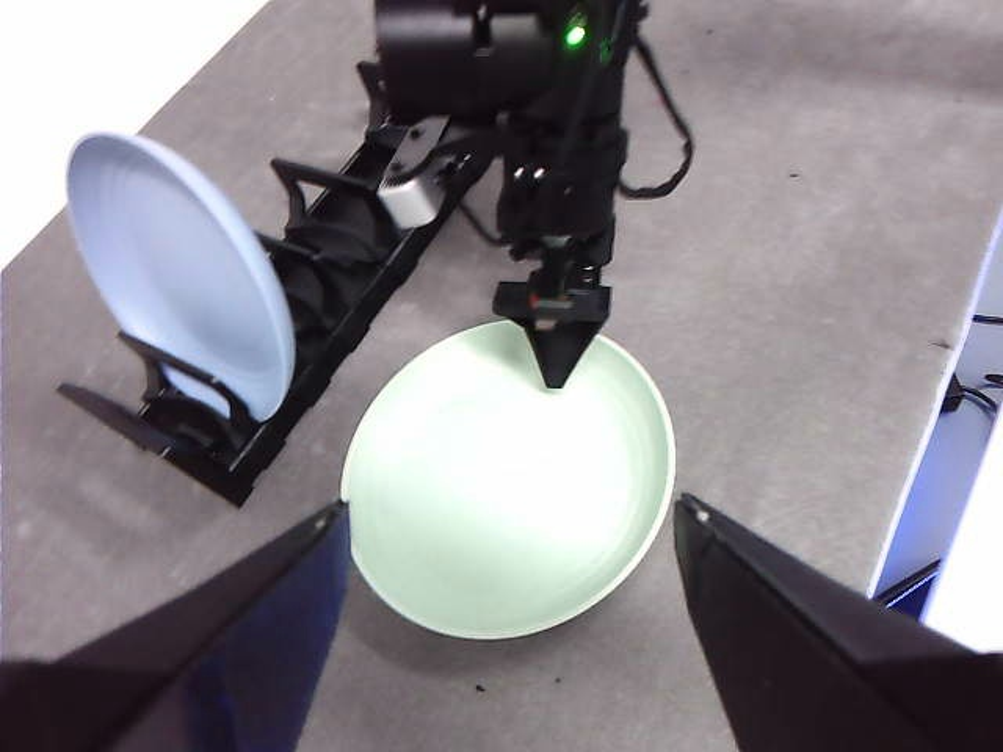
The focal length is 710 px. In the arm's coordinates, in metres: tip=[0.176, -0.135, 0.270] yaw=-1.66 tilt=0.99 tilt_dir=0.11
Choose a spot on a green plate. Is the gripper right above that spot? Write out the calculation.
Green plate: at (502, 516)
Going straight down, the gripper lands at: (672, 733)
Gap right in the image ≈ -0.085 m
Gap up in the image ≈ 0.120 m
Image right, in the arm's axes = (cos(yaw), sin(yaw)) = (cos(-1.66), sin(-1.66)) = (-0.089, -0.996)
Image up, in the arm's axes = (-sin(yaw), cos(yaw)) = (0.996, -0.089)
Move = gap right · image right + gap up · image up = -0.085 · (-0.089, -0.996) + 0.120 · (0.996, -0.089) = (0.127, 0.074) m
New position = tip + move = (0.176, -0.135) + (0.127, 0.074) = (0.303, -0.061) m
Length of the move = √(0.127² + 0.074²) = 0.147 m
Lined up (within 0.02 m)? 0.147 ≥ 0.02, so no
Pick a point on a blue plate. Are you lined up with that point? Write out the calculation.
Blue plate: at (174, 260)
Going straight down, the gripper lands at: (672, 733)
Gap right in the image ≈ -0.277 m
Gap up in the image ≈ 0.279 m
Image right, in the arm's axes = (cos(yaw), sin(yaw)) = (cos(-1.66), sin(-1.66)) = (-0.089, -0.996)
Image up, in the arm's axes = (-sin(yaw), cos(yaw)) = (0.996, -0.089)
Move = gap right · image right + gap up · image up = -0.277 · (-0.089, -0.996) + 0.279 · (0.996, -0.089) = (0.303, 0.251) m
New position = tip + move = (0.176, -0.135) + (0.303, 0.251) = (0.479, 0.116) m
Length of the move = √(0.303² + 0.251²) = 0.393 m
Lined up (within 0.02 m)? 0.393 ≥ 0.02, so no
